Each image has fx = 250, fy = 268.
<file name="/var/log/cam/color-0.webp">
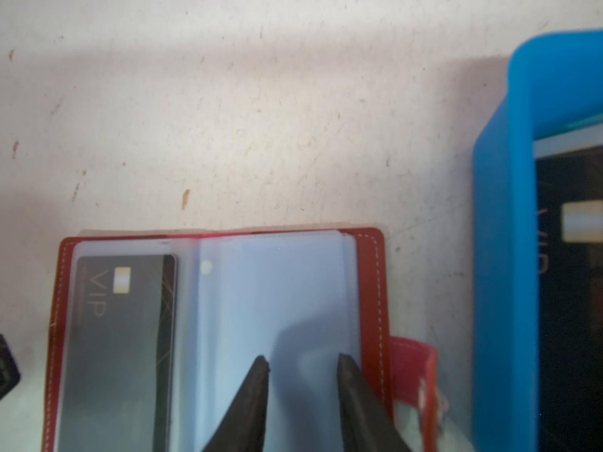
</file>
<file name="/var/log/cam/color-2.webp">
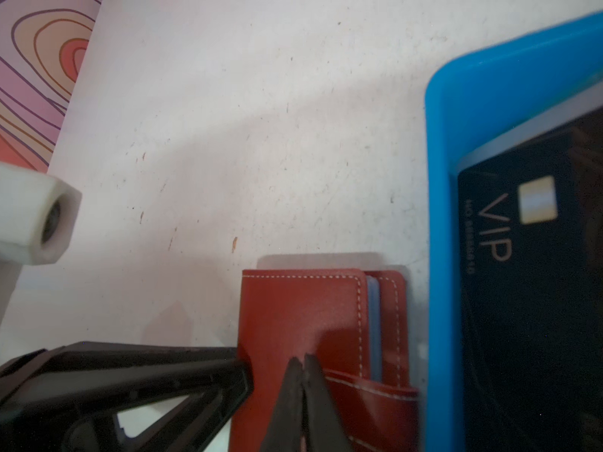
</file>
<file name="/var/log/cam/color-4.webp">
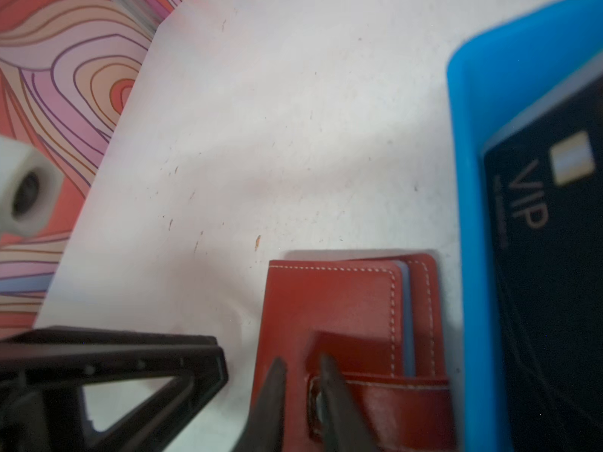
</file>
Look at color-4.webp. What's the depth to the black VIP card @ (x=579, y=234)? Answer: 65 millimetres
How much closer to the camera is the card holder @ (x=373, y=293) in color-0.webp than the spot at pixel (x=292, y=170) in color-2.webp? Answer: 49 millimetres
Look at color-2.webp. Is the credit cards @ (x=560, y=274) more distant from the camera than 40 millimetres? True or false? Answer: true
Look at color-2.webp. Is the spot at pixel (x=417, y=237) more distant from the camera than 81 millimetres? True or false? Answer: true
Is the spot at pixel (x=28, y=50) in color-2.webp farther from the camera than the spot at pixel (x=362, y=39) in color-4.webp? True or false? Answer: true
